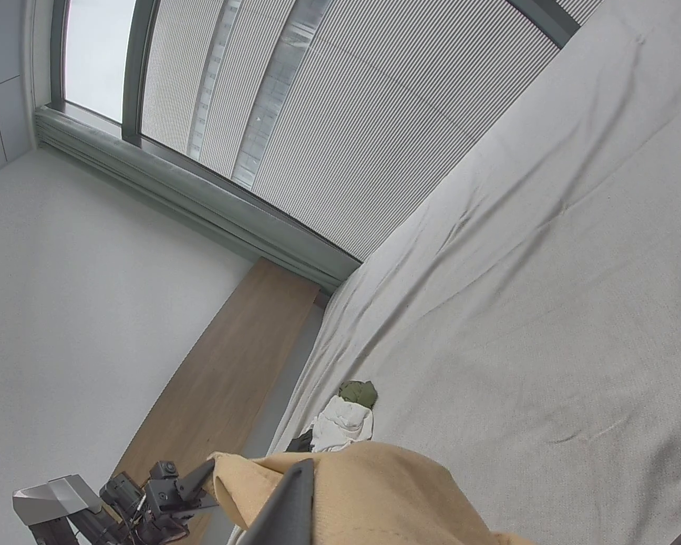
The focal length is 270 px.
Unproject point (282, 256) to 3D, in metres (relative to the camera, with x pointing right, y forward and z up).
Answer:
(-0.309, 1.464, 0.092)

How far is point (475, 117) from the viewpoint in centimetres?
95.9

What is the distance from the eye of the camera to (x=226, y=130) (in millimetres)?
1280

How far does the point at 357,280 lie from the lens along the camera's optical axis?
1.25 metres

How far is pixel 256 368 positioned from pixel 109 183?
1.53 m

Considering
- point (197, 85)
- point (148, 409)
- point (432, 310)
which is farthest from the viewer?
point (197, 85)

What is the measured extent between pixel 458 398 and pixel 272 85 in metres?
1.34

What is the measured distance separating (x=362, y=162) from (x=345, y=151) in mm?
88

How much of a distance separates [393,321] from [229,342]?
0.80m

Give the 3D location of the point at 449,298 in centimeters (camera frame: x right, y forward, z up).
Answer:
(20.9, 50.8, -4.5)

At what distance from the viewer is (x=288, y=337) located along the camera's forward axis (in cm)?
127.8

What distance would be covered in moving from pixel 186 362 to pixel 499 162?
1.28 metres

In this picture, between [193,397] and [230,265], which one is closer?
[193,397]

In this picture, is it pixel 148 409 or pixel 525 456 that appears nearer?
pixel 525 456

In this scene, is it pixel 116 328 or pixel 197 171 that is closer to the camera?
pixel 116 328

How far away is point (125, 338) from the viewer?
940 millimetres

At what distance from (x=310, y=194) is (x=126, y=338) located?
1107mm

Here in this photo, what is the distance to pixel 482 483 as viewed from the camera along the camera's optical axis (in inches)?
8.65

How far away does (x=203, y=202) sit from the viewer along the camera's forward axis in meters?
1.32

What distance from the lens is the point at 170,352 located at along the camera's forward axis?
1009 millimetres

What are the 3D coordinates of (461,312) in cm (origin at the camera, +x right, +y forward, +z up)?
(20.9, 44.8, -6.3)

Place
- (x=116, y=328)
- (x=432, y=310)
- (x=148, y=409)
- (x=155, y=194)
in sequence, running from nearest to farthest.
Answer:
(x=432, y=310) < (x=148, y=409) < (x=116, y=328) < (x=155, y=194)

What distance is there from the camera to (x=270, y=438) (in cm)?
96.3
